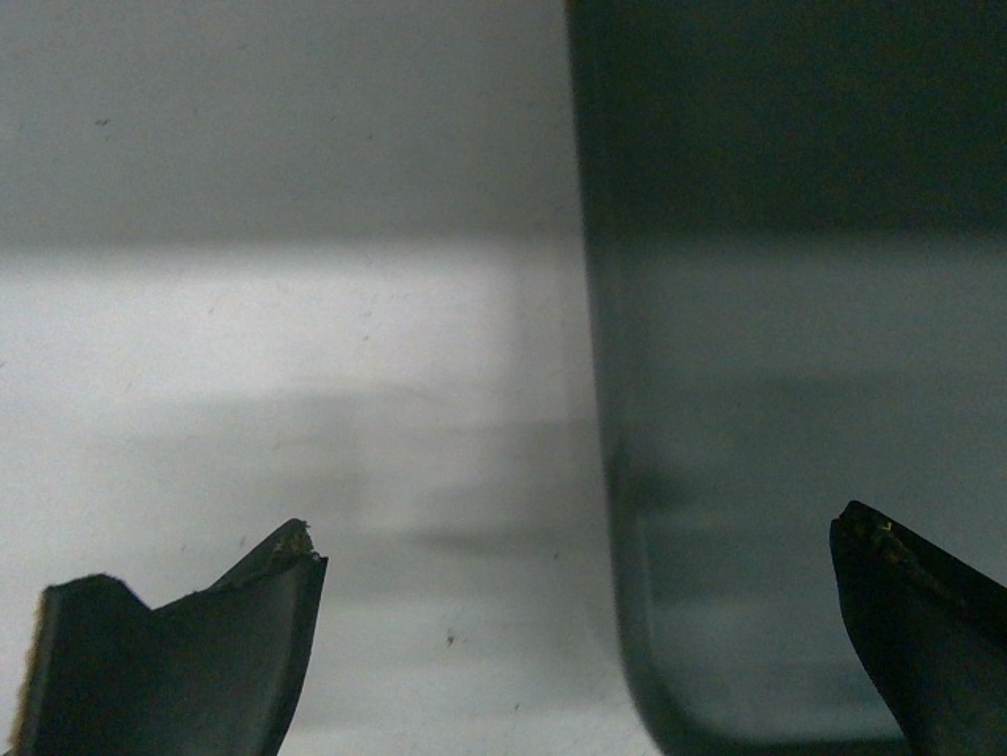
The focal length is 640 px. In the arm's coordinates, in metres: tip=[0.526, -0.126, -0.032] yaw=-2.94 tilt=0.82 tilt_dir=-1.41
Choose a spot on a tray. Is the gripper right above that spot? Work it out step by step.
Tray: at (614, 474)
Spot straight below the gripper: (551, 551)
Error right in the picture ≈ 0.015 m
Error up in the picture ≈ 0.016 m
Picture right, in the arm's axes = (cos(yaw), sin(yaw)) = (cos(-2.94), sin(-2.94)) = (-0.980, -0.200)
Picture up, in the arm's axes = (-sin(yaw), cos(yaw)) = (0.200, -0.980)
Move = error right · picture right + error up · picture up = 0.015 · (-0.980, -0.200) + 0.016 · (0.200, -0.980) = (-0.011, -0.019) m
Target = tip + move = (0.526, -0.126) + (-0.011, -0.019) = (0.515, -0.145) m
Distance to move = √((-0.011)² + (-0.019)²) = 0.022 m
Lined up (within 0.02 m)? 0.022 ≥ 0.02, so no
